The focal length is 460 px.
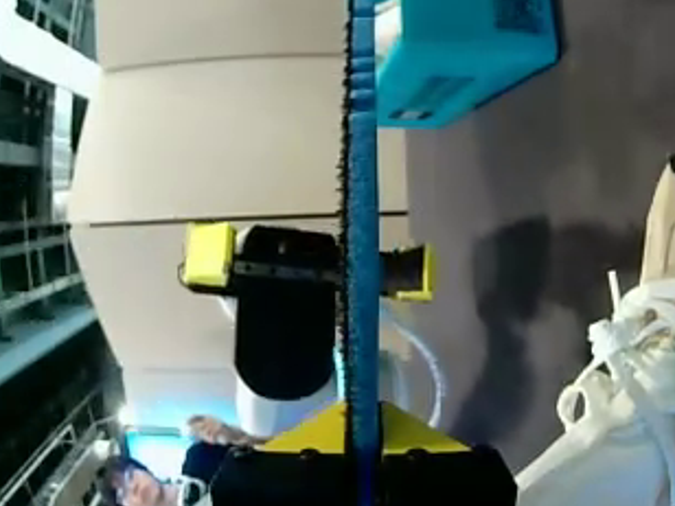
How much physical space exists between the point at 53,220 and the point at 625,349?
7.198m

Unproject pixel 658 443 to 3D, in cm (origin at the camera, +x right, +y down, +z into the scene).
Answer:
(11.7, 7.3, 13.0)

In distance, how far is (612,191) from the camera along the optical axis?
0.942 feet

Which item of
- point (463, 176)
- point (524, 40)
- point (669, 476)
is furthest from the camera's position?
point (463, 176)

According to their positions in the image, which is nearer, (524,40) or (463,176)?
(524,40)

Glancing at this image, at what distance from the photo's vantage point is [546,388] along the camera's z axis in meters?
0.394

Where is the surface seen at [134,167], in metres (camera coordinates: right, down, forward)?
(-0.784, -0.321, 1.635)

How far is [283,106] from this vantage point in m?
1.748

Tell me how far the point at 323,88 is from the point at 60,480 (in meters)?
7.173

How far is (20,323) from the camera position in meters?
5.755

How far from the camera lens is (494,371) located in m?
0.520

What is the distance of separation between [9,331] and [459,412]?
7.051m

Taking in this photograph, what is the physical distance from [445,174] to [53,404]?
25.175 ft

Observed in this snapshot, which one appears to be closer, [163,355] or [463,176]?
[463,176]

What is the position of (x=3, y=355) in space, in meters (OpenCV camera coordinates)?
(-4.467, 1.406, 4.858)

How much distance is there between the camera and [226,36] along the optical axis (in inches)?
68.89

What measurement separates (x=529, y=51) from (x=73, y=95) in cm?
673.1

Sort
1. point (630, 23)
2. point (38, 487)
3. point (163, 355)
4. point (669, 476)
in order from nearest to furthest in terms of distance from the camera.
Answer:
point (669, 476) → point (630, 23) → point (163, 355) → point (38, 487)

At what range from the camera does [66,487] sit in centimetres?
567.3

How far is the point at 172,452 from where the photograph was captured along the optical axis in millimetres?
1888

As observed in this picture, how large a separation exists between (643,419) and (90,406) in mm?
8605

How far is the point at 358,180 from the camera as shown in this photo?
0.098 metres

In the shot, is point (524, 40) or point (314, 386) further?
point (524, 40)
